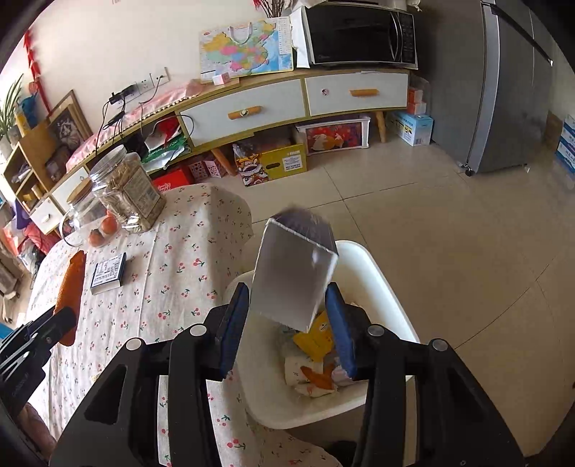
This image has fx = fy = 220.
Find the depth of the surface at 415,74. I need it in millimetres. I'd estimate 725 millimetres.
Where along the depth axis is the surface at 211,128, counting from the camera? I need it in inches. 29.6 inches, roughly.
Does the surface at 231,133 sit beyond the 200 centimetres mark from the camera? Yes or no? no
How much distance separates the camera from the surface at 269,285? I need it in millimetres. It's roughly 119 millimetres from the lens.
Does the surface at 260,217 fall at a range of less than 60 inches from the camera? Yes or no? yes
